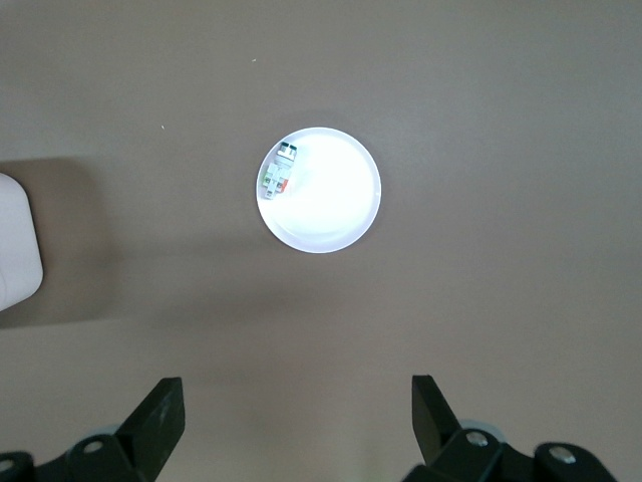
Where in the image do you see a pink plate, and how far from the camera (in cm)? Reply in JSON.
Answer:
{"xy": [337, 216], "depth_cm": 59.5}

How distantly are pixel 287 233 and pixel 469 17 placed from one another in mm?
412

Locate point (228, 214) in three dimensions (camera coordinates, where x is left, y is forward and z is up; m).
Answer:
(0.147, 0.599, 0.043)

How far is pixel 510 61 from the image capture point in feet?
1.855

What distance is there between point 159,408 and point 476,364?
61.1cm

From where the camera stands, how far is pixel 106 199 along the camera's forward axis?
1.953 feet

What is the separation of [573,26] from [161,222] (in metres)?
0.678

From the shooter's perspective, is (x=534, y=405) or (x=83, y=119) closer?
(x=83, y=119)

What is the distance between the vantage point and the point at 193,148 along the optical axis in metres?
0.584

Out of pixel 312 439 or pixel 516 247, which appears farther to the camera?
pixel 312 439

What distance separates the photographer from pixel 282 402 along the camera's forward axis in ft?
2.118

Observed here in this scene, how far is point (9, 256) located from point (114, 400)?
0.285 meters

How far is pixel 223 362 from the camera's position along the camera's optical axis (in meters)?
0.634

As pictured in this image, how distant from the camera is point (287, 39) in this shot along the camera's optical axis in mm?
561

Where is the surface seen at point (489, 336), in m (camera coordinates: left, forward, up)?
(-0.269, 0.628, -0.153)

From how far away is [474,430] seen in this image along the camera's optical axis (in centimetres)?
10.8

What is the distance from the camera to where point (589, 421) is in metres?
0.650
